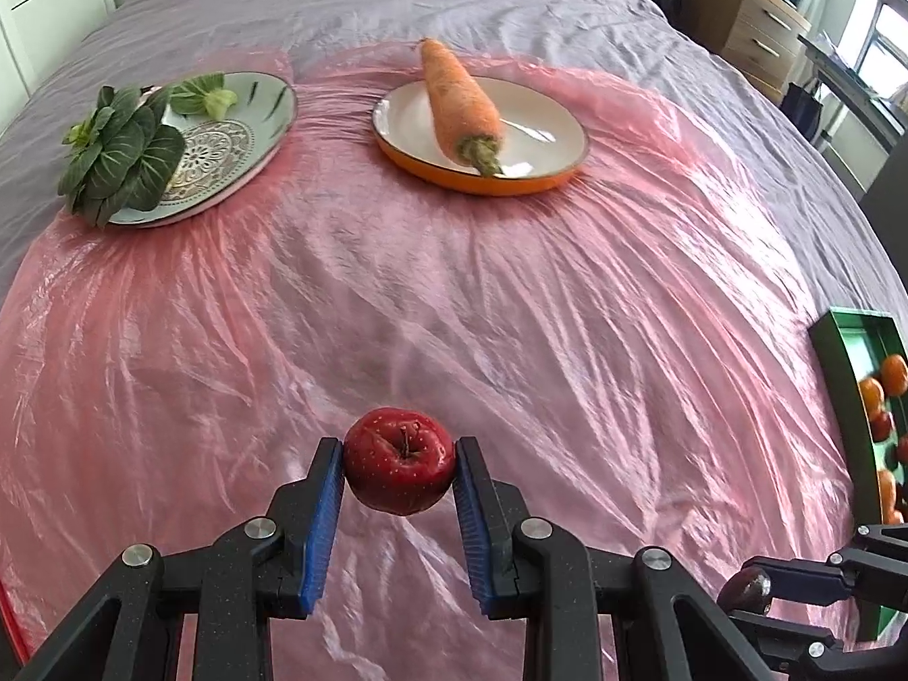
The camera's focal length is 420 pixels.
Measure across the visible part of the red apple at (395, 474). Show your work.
Physical span ~ 2.9 cm
Opposite edges: (386, 513), (410, 410)
Span in the image = sqrt((410 - 386)**2 + (513 - 410)**2) = 106 px
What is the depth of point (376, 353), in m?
0.202
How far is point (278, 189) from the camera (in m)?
0.260
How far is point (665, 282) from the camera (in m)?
0.221
